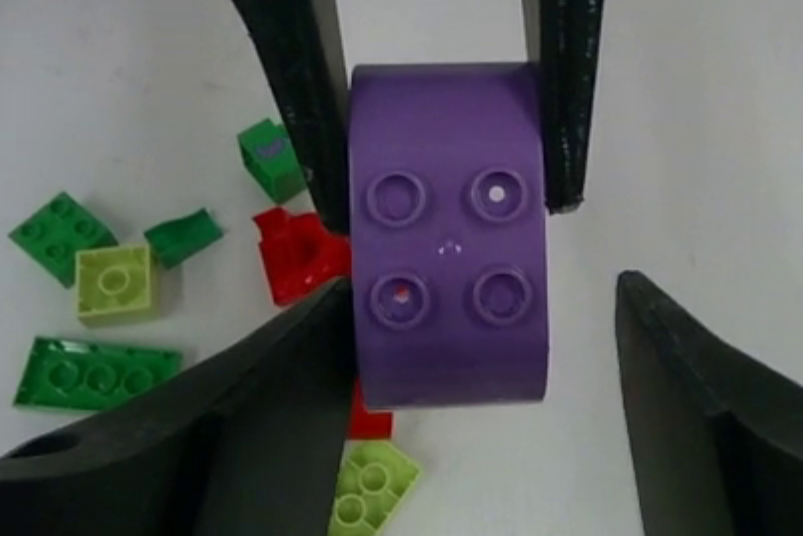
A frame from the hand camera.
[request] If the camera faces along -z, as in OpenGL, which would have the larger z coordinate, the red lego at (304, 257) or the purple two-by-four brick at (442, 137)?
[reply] the purple two-by-four brick
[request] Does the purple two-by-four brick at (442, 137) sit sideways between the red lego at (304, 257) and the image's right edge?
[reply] yes
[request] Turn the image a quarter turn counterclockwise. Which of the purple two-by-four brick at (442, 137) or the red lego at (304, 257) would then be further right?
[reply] the red lego
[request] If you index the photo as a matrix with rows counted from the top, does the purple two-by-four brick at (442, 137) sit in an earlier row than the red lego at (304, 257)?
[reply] yes
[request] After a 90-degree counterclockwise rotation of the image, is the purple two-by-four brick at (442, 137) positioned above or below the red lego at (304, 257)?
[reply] above
